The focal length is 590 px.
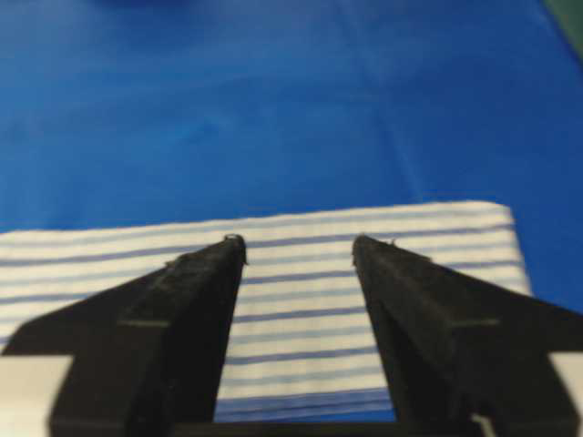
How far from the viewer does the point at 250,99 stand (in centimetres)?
48.1

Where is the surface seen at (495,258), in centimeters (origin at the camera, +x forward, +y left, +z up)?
(38.5, -13.5, -2.0)

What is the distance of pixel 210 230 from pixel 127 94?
0.163m

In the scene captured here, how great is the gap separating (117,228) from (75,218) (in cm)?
3.3

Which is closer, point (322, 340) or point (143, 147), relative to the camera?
point (322, 340)

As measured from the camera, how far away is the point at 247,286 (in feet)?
1.230

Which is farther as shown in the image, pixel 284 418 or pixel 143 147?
pixel 143 147

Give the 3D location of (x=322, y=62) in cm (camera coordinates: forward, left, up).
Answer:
(50.9, -2.9, 14.2)

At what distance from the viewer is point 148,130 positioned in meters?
0.462

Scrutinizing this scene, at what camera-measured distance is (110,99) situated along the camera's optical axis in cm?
48.4

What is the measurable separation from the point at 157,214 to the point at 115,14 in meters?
0.251

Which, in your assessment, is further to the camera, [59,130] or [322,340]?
[59,130]

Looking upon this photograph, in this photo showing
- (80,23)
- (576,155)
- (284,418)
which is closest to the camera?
(284,418)

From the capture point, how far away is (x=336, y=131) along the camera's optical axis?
458mm

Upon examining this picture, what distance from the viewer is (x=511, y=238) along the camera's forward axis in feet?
1.293

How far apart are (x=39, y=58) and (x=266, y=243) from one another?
0.933 feet

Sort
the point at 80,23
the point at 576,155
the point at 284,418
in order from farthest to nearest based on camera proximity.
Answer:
the point at 80,23, the point at 576,155, the point at 284,418

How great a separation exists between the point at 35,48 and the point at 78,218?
0.207 m

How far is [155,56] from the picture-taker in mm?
517

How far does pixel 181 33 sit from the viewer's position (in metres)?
0.538

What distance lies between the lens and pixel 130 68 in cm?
50.8

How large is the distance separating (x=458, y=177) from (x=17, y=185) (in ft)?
1.050

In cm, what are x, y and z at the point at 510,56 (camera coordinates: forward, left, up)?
(51.0, -19.2, 14.7)
